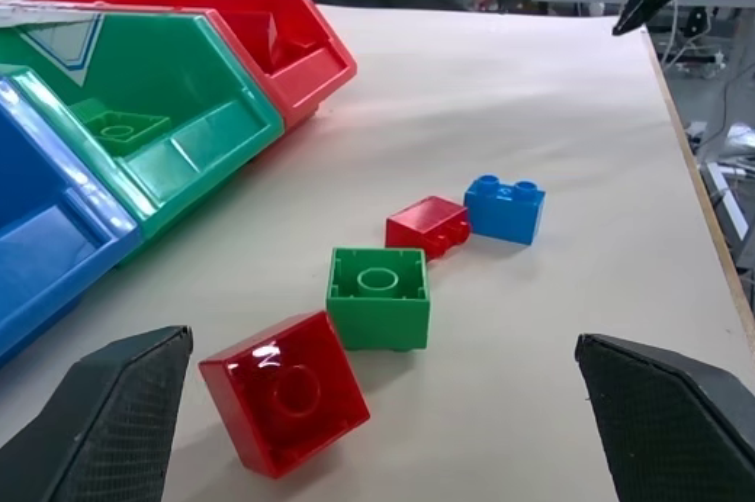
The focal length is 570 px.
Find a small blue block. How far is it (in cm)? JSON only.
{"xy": [505, 211], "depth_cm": 24.8}
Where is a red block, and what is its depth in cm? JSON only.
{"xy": [285, 392], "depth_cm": 14.8}
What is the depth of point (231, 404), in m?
0.144
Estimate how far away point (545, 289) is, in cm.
22.6
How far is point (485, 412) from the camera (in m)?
0.174
